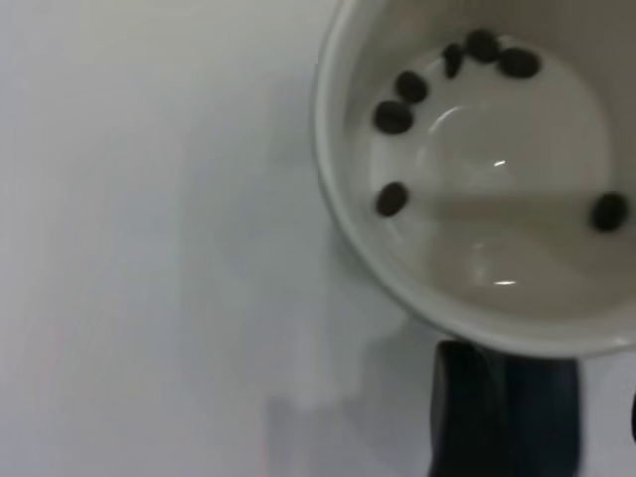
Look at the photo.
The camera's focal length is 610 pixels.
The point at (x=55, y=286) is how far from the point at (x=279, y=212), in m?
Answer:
0.089 meters
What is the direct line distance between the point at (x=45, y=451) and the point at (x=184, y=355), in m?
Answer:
0.066 meters
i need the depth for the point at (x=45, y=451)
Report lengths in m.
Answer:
0.227 meters
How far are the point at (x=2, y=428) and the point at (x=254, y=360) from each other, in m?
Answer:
0.102 meters
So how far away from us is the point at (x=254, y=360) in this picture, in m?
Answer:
0.213 meters
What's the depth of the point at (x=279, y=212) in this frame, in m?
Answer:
0.211 meters
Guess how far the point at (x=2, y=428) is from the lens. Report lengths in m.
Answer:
0.231 meters
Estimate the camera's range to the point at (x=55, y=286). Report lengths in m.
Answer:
0.227 meters
